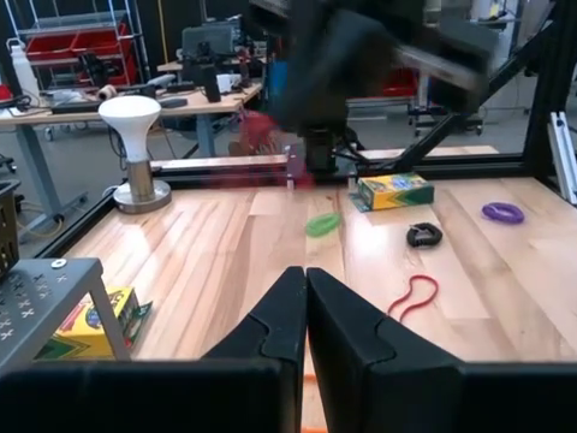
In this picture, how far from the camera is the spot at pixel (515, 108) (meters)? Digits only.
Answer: 3.802
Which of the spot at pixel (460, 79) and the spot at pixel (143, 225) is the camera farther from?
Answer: spot at pixel (143, 225)
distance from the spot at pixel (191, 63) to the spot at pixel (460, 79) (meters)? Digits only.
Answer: 2.301
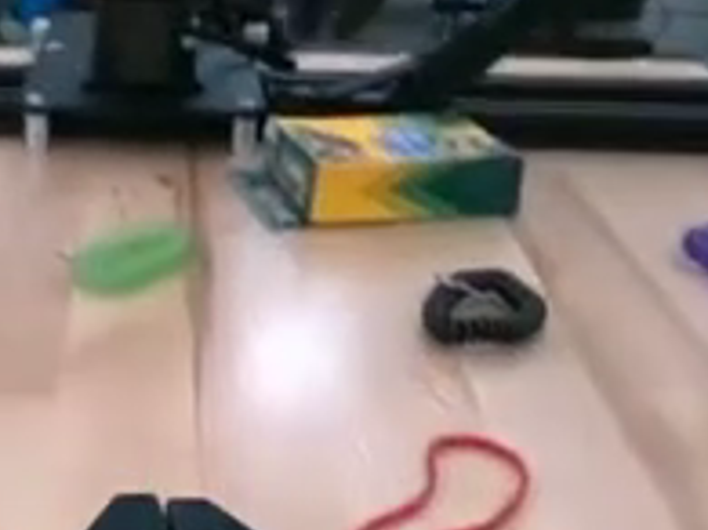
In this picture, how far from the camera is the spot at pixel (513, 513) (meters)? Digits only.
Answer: 0.347
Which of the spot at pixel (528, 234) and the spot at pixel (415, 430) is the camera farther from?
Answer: spot at pixel (528, 234)
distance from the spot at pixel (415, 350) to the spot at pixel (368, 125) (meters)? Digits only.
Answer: 0.180
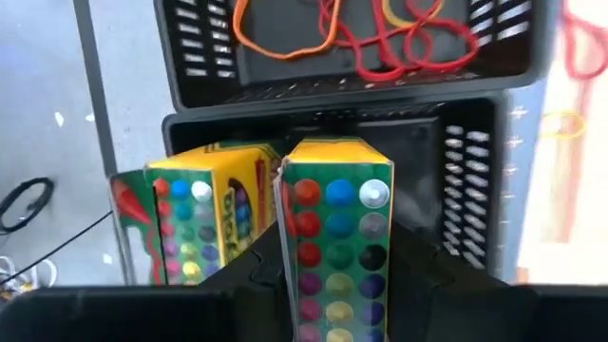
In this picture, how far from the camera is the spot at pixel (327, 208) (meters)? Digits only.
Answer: 0.077
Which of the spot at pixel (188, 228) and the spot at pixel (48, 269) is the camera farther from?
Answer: spot at pixel (48, 269)
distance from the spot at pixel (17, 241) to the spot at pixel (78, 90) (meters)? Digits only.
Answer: 1.005
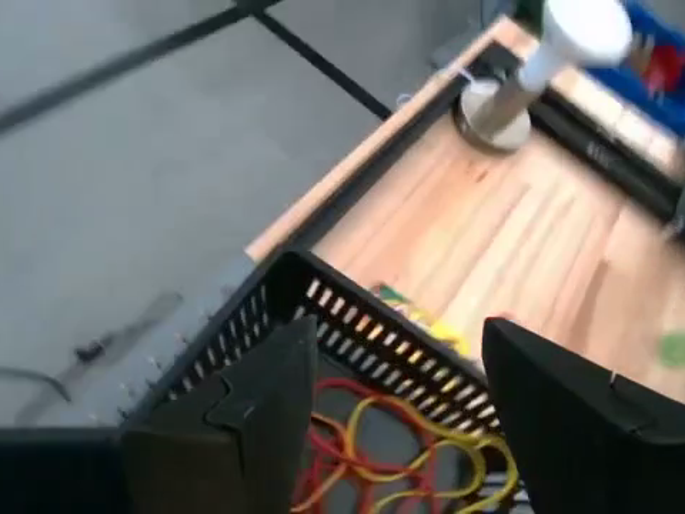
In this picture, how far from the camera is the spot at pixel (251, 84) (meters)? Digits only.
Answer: 1.660
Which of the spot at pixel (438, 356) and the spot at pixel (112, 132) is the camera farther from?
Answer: spot at pixel (112, 132)
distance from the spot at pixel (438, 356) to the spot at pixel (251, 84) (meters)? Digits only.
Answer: 1.643
